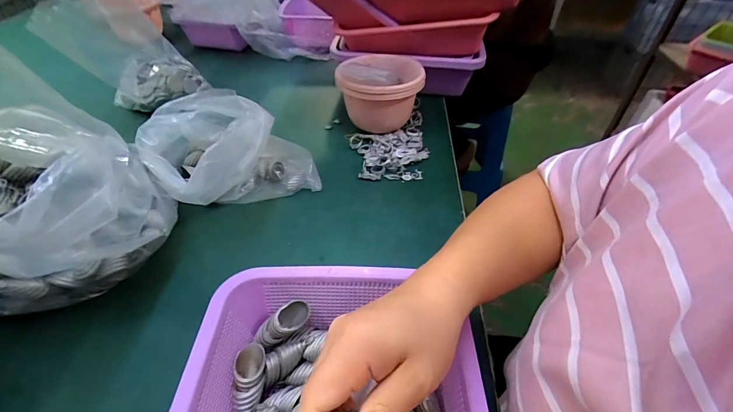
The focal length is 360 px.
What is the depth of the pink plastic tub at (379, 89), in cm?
61.8
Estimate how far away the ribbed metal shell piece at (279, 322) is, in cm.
34.2
